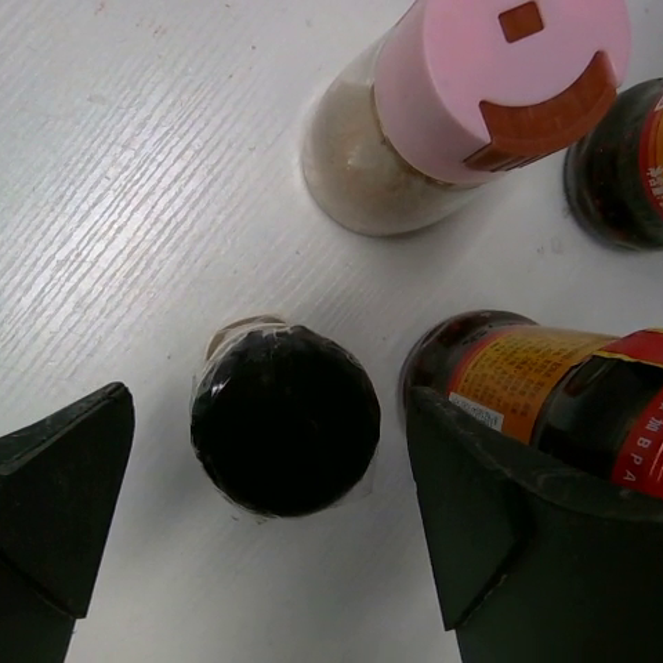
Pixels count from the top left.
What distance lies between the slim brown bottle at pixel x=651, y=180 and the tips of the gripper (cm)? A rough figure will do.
15 cm.

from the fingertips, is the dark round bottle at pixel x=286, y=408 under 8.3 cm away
Yes.

